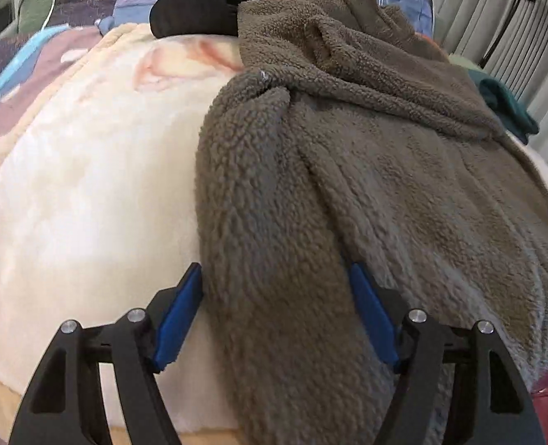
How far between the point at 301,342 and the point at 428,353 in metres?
0.048

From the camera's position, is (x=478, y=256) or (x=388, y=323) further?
(x=478, y=256)

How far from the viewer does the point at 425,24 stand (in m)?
0.830

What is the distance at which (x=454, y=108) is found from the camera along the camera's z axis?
22.9 cm

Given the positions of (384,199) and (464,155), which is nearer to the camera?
(384,199)

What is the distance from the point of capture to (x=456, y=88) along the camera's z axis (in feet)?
0.918

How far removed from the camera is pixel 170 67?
0.234 meters

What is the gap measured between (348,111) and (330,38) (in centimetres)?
9.5

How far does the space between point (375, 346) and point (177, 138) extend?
17.4 cm

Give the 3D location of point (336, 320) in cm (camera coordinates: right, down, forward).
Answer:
(2.5, 4.1, 9.7)

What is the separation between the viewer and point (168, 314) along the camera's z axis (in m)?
0.078

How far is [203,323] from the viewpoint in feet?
0.337

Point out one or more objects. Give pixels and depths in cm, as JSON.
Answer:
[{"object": "black garment", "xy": [203, 1], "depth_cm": 26.6}, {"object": "brown fleece jacket", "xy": [380, 170], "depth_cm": 16.6}]

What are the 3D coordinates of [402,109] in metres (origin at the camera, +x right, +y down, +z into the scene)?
(0.132, -0.114, 0.217)

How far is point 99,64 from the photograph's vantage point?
0.897ft

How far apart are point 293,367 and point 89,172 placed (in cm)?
17.6

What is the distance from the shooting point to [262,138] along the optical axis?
135mm

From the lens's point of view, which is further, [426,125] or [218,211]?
[426,125]
